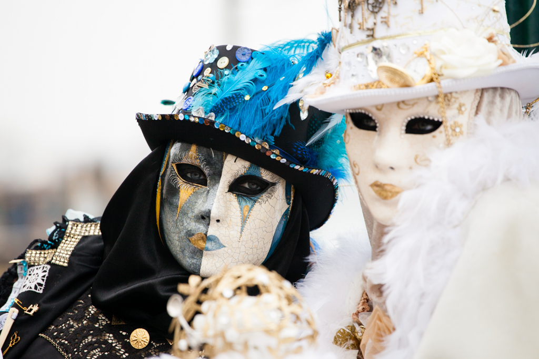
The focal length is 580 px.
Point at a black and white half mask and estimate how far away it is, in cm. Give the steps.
Pixel: (219, 208)
Edge pixels: (159, 180), (280, 238)
Apparent size = √((280 − 159)² + (238 − 180)²) = 134 px
Physical size ≈ 20.6 cm
Depth = focal length × physical size ÷ apparent size = 580 × 20.6 ÷ 134 = 89.2 cm
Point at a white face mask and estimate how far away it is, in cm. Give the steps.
Pixel: (400, 144)
Edge pixels: (356, 183), (479, 90)
Apparent size = √((479 − 356)² + (183 − 90)²) = 154 px
Physical size ≈ 18.3 cm
Depth = focal length × physical size ÷ apparent size = 580 × 18.3 ÷ 154 = 68.9 cm
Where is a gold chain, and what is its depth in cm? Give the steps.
Pixel: (440, 90)
Edge pixels: (425, 45), (450, 144)
Apparent size = √((450 − 425)² + (144 − 45)²) = 102 px
Physical size ≈ 11.6 cm
Depth = focal length × physical size ÷ apparent size = 580 × 11.6 ÷ 102 = 66.0 cm
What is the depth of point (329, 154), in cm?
97.4
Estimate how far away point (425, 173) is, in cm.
64.5
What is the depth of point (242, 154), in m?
0.880
